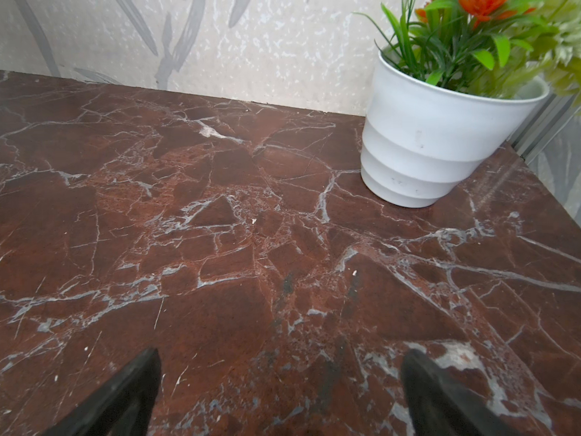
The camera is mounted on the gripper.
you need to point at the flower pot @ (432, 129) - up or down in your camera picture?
up
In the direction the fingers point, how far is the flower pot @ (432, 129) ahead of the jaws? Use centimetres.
about 13.5 centimetres
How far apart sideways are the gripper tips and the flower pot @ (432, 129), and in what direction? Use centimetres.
right 12.2 centimetres
